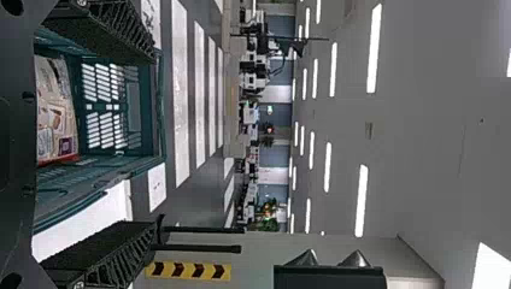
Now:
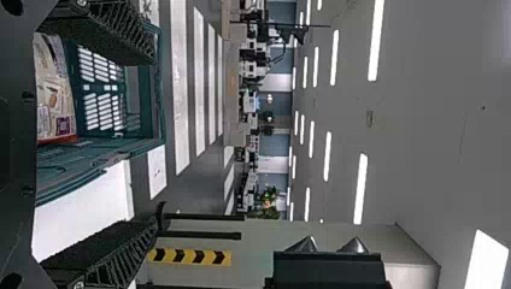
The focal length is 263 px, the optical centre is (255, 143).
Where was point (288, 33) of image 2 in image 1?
[287, 46]
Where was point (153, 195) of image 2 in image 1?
[153, 208]
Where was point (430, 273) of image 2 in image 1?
[434, 287]
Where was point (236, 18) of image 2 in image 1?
[236, 31]
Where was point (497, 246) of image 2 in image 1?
[500, 259]
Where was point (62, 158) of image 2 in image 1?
[64, 179]
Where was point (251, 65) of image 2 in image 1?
[251, 77]
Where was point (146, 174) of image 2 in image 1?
[146, 187]
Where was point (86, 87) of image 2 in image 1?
[88, 106]
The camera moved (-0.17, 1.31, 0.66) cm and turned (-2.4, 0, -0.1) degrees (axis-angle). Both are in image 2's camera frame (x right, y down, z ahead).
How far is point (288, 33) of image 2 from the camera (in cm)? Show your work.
In image 1: (287, 46)
Lens distortion: small
Without the rotation = (287, 46) rotated by (2.4, 0, 0.1) degrees = (288, 33)
Shift in x = 288 − 288 = 0 px, too small to triangulate
Estimated depth ≈ 625.7 cm
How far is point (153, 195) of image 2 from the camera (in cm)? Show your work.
In image 1: (153, 208)
Lens distortion: small
Without the rotation = (153, 208) rotated by (2.4, 0, 0.1) degrees = (154, 196)
Shift in x = 154 − 153 = 1 px, too small to triangulate
Estimated depth ≈ 258.8 cm
